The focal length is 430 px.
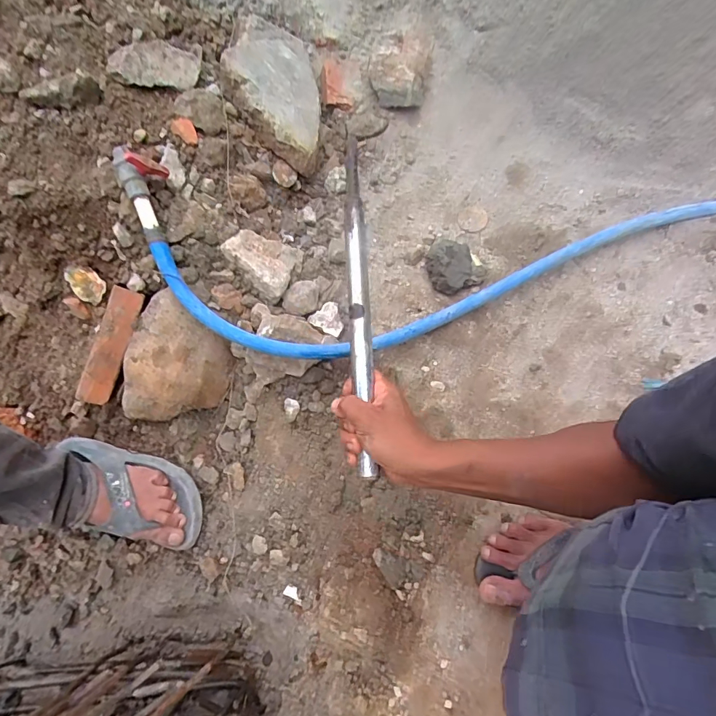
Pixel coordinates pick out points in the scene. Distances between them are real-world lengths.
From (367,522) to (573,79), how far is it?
846 millimetres

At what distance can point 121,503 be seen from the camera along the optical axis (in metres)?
0.640

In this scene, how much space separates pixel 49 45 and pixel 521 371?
88.0 cm

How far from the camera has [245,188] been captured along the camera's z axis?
2.393 ft

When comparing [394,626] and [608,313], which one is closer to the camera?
[394,626]

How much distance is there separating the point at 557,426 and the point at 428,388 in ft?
0.652

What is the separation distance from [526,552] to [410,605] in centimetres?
16.5

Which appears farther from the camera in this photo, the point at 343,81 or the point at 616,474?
the point at 343,81

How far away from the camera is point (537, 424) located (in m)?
0.649

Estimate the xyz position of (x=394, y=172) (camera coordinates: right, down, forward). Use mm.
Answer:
(72, -365, 848)

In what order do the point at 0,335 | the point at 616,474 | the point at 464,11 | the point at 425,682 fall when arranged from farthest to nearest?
the point at 464,11
the point at 0,335
the point at 425,682
the point at 616,474

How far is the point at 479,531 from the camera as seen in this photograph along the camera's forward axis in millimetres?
597

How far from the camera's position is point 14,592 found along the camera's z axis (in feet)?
2.264

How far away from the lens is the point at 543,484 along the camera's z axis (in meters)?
0.420

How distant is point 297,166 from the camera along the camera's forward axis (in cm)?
78.6

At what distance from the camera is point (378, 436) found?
0.430 metres

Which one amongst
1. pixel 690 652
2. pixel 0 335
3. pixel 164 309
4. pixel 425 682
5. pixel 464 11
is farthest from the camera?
pixel 464 11

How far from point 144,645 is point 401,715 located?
1.367ft

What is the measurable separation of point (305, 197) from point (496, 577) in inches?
27.63

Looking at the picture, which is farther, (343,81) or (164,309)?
(343,81)

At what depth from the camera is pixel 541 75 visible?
79.5 centimetres

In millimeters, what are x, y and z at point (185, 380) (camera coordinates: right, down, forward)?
(-260, 34, 649)

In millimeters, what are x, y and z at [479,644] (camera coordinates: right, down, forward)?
(154, 364, 549)
